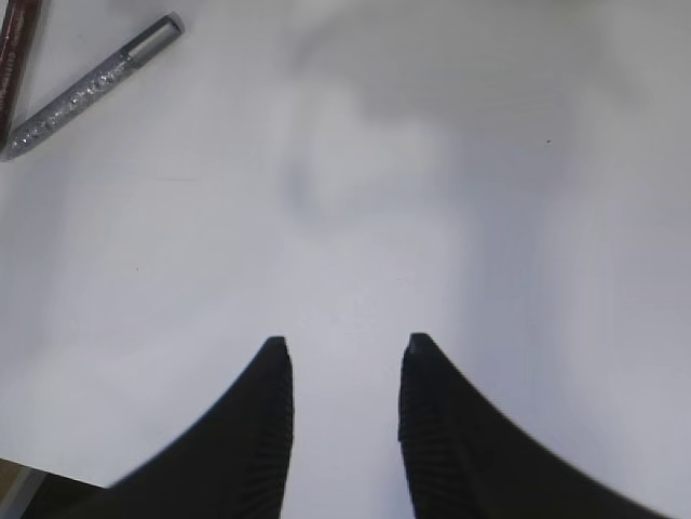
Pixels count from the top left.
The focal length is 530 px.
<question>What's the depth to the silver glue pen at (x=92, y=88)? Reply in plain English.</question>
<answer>Maybe 30.2 cm.</answer>
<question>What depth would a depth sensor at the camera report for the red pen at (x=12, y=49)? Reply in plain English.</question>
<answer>It's about 30.5 cm away.</answer>
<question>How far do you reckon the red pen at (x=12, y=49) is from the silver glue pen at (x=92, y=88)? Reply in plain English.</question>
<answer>Roughly 5.3 cm in a straight line.</answer>
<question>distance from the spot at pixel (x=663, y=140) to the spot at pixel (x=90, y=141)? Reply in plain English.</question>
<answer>It's about 32.5 cm.</answer>
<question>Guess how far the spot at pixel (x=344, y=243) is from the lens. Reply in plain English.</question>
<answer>The spot at pixel (x=344, y=243) sits about 31.2 cm away.</answer>
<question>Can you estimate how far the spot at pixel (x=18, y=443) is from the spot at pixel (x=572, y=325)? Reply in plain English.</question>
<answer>Straight line: 35.9 cm.</answer>
